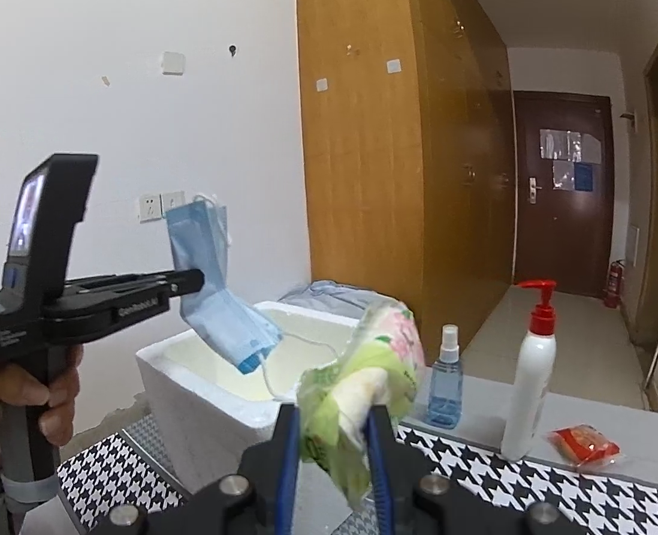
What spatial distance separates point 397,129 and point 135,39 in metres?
1.052

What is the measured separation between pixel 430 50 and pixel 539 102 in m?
2.412

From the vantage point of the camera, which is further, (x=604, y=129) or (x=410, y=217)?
(x=604, y=129)

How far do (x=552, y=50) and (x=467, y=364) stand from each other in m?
3.280

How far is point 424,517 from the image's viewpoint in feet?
0.200

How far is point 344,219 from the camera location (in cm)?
164.1

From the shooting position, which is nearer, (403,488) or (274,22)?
(403,488)

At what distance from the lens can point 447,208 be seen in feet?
5.387

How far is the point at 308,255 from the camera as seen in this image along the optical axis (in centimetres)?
179.6

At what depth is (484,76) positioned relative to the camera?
7.228 ft

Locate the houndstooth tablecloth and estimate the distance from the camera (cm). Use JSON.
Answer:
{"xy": [602, 506], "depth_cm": 23.0}

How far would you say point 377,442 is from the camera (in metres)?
0.088

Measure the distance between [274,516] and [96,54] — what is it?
1.319 metres

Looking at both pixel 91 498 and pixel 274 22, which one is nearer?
pixel 91 498

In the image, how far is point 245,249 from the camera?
57.92 inches

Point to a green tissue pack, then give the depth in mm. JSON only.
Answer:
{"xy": [362, 380], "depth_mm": 115}

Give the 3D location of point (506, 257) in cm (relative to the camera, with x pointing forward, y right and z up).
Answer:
(311.4, 162.5, 13.7)

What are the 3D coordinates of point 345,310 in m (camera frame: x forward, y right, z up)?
(1.469, 0.066, -0.174)

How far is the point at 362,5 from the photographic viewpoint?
132.3 cm
